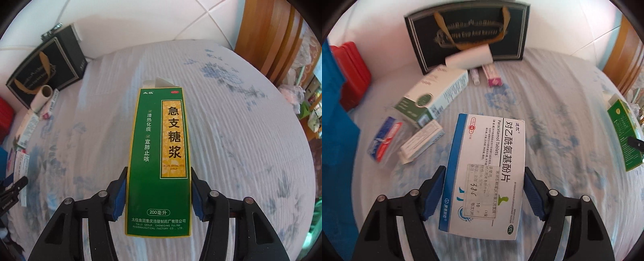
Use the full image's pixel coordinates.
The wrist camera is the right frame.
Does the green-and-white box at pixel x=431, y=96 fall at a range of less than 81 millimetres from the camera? No.
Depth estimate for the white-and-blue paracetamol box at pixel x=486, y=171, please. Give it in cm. 10.0 centimetres.
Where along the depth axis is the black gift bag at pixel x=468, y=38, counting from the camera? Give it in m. 0.194 metres.
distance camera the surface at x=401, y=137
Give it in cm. 17.3 centimetres.
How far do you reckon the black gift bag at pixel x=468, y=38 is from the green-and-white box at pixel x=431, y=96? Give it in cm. 14.9 centimetres.
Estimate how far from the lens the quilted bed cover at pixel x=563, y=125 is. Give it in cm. 17.2 centimetres.
